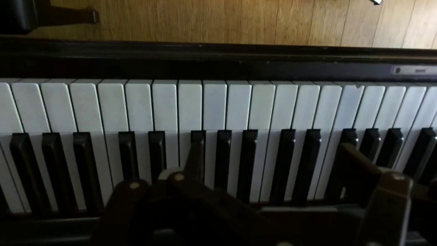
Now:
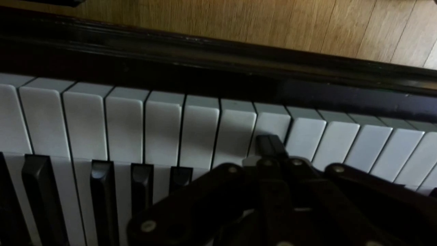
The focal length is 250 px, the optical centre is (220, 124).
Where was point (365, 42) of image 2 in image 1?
[312, 38]
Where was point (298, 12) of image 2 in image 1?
[247, 19]
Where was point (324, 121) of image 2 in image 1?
[174, 85]
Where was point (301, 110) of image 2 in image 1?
[163, 80]
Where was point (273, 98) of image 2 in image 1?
[141, 74]
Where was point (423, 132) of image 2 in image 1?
[250, 85]
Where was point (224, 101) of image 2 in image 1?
[104, 80]
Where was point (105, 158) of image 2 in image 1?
[22, 131]
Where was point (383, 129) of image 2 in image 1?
[220, 86]
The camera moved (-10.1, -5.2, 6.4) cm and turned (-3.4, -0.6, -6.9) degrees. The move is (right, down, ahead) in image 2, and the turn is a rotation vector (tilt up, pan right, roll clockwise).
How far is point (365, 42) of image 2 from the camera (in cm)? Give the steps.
Same point in image 1: (312, 38)
Lens distortion: small
With the camera's turn undone = (312, 38) rotated by (3.4, 0.6, 6.9) degrees = (328, 33)
Shift in x = 328 - 365 = -37 px
Pixels from centre = 328 - 220 = 108 px
Depth = (focal length · move right - pixels from centre · move ahead) / shift = (250 · (-10.1) - 108 · 6.4) / (-37) = (-2525 - 691.2) / (-37) = -3216.2 / (-37) = 86.9 cm
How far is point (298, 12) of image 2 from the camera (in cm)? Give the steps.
Same point in image 1: (247, 19)
Lens distortion: small
With the camera's turn undone = (247, 19) rotated by (3.4, 0.6, 6.9) degrees = (264, 5)
Shift in x = 264 - 298 = -34 px
Pixels from centre = 264 - 220 = 44 px
Depth = (focal length · move right - pixels from centre · move ahead) / shift = (250 · (-10.1) - 44 · 6.4) / (-34) = (-2525 - 281.6) / (-34) = -2806.6 / (-34) = 82.5 cm
